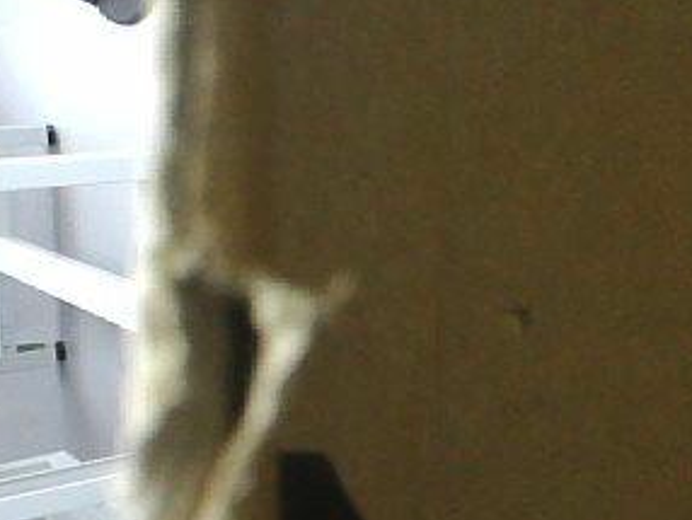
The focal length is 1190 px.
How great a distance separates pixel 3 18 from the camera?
3202 millimetres

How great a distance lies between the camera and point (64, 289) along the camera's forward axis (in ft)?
9.005

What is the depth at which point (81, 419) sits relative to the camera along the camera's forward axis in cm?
310.0

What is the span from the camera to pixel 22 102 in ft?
10.446

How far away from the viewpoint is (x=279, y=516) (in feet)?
0.334

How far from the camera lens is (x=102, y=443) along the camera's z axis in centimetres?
298.2

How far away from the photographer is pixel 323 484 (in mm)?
109

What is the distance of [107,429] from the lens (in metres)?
2.940
